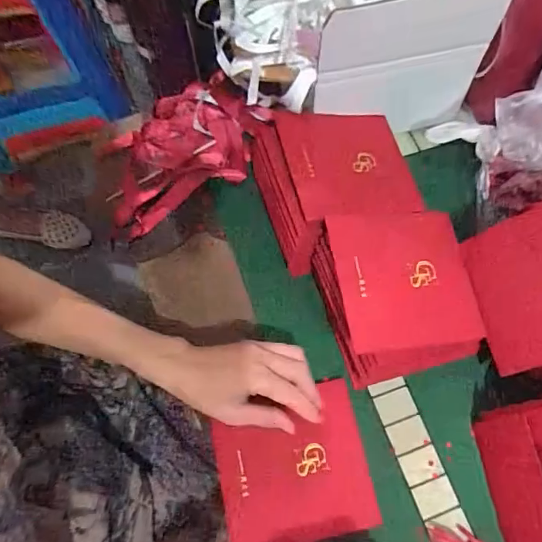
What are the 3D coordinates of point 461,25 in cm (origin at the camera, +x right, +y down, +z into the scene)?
(18.6, -23.5, 44.5)

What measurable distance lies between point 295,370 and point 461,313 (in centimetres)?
17.0

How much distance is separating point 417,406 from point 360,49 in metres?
0.360

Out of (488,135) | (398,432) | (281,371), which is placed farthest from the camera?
(488,135)

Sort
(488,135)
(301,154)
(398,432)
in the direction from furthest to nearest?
(488,135)
(301,154)
(398,432)

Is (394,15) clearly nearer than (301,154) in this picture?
Yes

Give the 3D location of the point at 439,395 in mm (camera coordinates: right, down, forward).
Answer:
(176, 131, 439)

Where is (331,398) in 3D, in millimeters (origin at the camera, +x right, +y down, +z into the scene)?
(62, 132, 435)

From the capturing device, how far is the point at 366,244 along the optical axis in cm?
43.1

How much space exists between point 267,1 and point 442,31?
0.565 ft

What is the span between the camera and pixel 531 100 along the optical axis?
373mm

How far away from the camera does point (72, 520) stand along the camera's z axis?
0.431m

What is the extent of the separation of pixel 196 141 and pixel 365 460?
42.4cm

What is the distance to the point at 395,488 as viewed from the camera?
1.316ft

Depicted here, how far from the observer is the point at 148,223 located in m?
0.527

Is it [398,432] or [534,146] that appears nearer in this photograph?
[534,146]

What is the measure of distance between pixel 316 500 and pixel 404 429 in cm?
11.3

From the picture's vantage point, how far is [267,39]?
0.438 meters

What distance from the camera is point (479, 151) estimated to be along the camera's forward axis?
21.77 inches

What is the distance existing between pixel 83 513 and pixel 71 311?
0.211m

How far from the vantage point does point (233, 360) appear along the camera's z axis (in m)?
0.381

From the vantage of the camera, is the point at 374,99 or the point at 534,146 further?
the point at 374,99

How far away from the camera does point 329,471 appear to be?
401 millimetres
